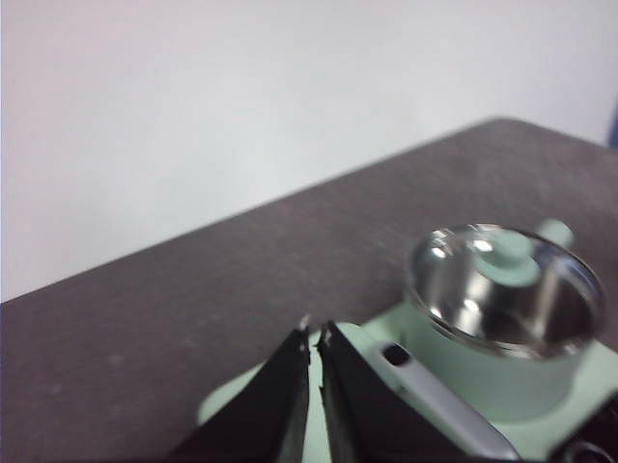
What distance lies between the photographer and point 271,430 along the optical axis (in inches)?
2.89

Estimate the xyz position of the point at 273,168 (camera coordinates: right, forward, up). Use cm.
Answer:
(-7.5, 76.8, 11.2)

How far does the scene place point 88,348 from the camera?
527 mm

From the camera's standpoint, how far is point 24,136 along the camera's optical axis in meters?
0.543

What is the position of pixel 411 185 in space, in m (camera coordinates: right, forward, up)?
(0.176, 0.810, 0.086)

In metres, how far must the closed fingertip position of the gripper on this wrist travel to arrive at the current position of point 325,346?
0.015

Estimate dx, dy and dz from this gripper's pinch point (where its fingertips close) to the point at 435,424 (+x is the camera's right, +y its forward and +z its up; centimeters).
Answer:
(8.2, 18.4, -10.5)

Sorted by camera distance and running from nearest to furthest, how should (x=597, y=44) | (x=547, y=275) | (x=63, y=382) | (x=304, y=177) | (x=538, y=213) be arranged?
(x=547, y=275) → (x=63, y=382) → (x=538, y=213) → (x=304, y=177) → (x=597, y=44)

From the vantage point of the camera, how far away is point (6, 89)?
20.22 inches

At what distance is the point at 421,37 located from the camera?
82.1 centimetres

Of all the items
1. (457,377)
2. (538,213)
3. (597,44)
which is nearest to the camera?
(457,377)

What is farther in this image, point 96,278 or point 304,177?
point 304,177

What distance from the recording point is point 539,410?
1.182ft

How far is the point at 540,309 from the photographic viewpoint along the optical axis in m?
0.416

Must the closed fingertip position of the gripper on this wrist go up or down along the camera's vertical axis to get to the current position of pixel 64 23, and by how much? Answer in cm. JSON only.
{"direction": "up", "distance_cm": 27.6}

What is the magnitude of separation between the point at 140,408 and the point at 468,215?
0.547 metres

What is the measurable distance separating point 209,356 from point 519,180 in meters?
0.623

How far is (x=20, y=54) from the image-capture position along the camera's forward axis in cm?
50.7

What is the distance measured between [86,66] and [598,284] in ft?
1.984

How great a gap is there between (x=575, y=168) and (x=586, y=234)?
22.4 cm

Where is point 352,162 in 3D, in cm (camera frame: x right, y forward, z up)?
(7.2, 86.7, 13.8)

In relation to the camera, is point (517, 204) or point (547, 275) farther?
point (517, 204)

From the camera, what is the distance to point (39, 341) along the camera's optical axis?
0.539 metres

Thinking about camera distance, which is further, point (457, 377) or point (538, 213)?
point (538, 213)

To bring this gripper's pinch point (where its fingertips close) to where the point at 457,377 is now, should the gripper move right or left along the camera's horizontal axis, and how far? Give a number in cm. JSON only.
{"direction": "right", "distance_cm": 11.2}

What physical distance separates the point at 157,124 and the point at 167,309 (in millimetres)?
260

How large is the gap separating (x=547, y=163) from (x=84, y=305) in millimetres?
830
